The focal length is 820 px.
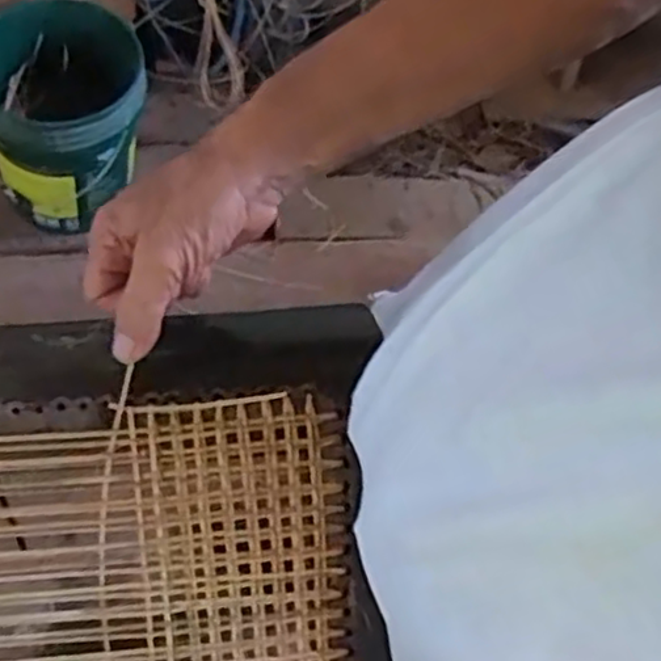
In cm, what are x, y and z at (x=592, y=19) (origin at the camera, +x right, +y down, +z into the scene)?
(11.8, -14.5, 41.9)

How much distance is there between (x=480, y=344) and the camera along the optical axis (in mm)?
320

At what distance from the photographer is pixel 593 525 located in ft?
0.861

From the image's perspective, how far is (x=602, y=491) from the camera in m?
0.256

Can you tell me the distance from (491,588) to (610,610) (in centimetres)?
4.9

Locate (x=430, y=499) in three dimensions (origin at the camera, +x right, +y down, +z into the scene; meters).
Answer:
(0.037, 0.067, 0.334)

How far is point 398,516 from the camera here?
359 millimetres

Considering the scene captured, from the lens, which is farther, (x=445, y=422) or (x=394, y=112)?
(x=394, y=112)

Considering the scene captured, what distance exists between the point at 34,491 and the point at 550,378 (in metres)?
0.280

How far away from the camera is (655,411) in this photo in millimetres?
240

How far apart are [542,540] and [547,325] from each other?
7.1cm

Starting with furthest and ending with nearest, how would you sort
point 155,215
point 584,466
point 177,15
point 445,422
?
point 177,15
point 155,215
point 445,422
point 584,466

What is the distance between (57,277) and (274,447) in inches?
44.15

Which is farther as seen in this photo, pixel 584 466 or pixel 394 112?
pixel 394 112

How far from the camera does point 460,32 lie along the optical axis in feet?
1.343

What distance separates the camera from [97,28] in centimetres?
136.0

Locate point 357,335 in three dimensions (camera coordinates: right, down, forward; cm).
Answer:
(1.3, 0.4, 51.1)

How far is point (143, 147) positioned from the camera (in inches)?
63.19

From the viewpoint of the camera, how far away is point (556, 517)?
273 mm

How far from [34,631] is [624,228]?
0.352 meters

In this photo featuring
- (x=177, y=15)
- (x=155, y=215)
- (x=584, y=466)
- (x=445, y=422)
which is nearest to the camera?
(x=584, y=466)

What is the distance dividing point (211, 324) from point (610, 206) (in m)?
0.260
